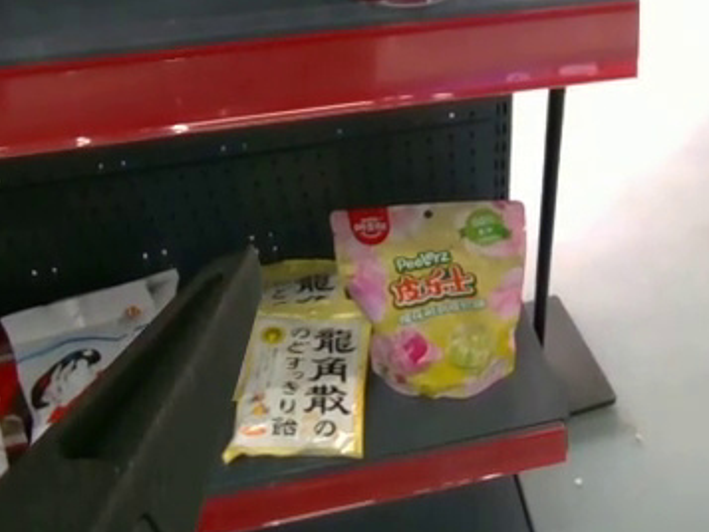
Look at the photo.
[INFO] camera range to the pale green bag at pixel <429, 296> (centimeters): 61.5
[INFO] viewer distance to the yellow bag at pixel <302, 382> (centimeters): 68.7
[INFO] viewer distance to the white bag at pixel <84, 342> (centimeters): 73.1
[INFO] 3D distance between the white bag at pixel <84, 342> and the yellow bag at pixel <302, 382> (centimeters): 23.2
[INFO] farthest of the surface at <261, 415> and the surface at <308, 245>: surface at <308, 245>
